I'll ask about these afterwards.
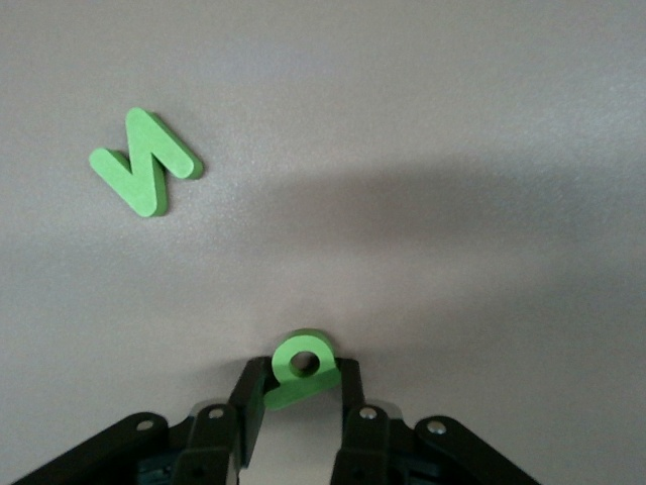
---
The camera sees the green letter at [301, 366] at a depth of 15.7 centimetres.
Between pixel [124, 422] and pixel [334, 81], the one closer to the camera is pixel [124, 422].
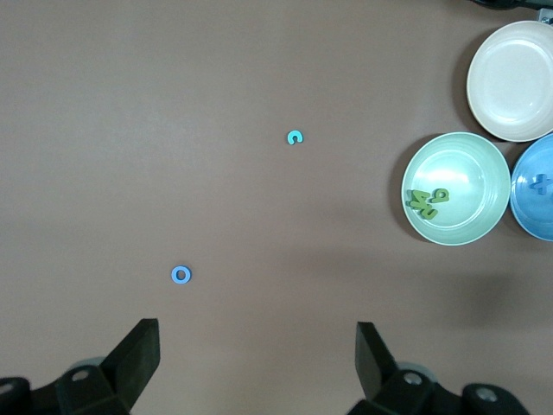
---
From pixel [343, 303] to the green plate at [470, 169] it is 33.4 centimetres.
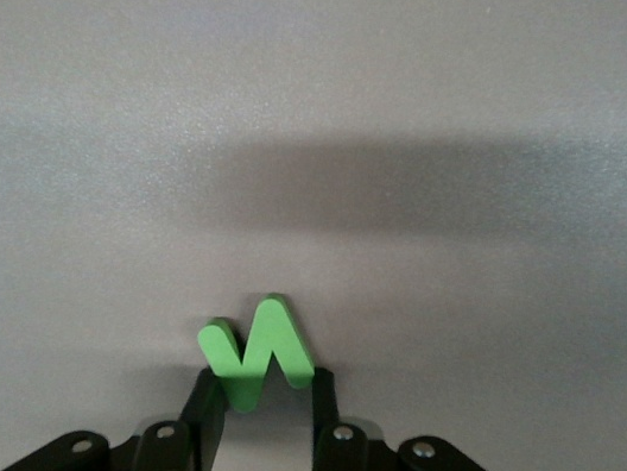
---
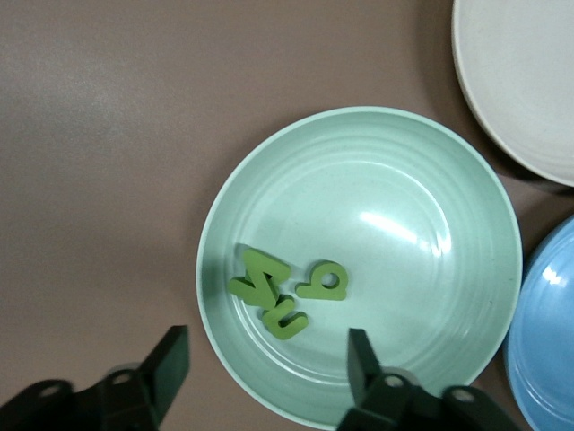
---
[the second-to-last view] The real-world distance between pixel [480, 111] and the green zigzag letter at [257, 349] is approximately 10.2 centimetres.
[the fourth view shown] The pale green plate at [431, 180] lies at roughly 22.1 centimetres from the camera.
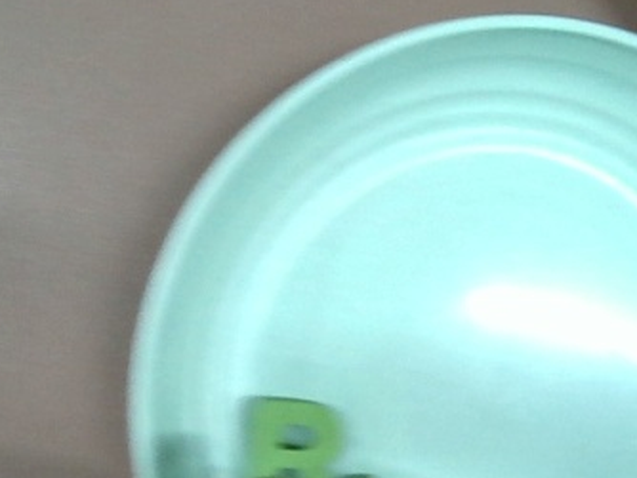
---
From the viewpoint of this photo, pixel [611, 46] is 19.4 centimetres away.
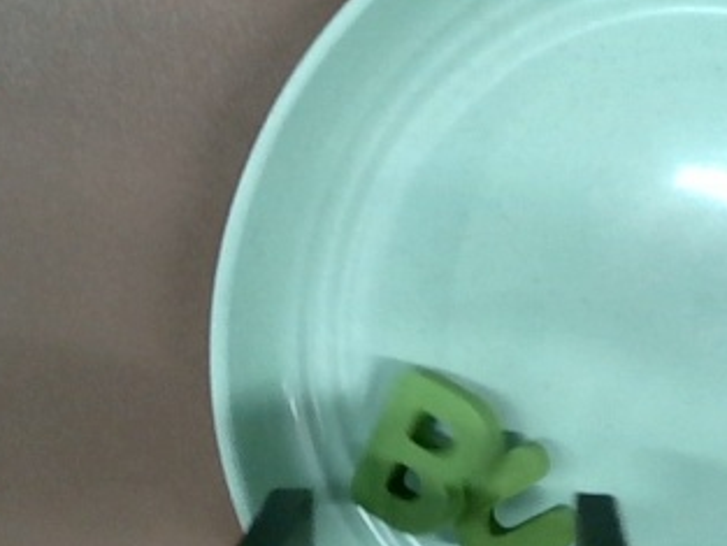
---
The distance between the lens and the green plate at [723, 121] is 18.3 centimetres.
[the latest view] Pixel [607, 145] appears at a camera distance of 18.5 centimetres.
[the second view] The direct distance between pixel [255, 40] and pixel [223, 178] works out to 23.6 centimetres.
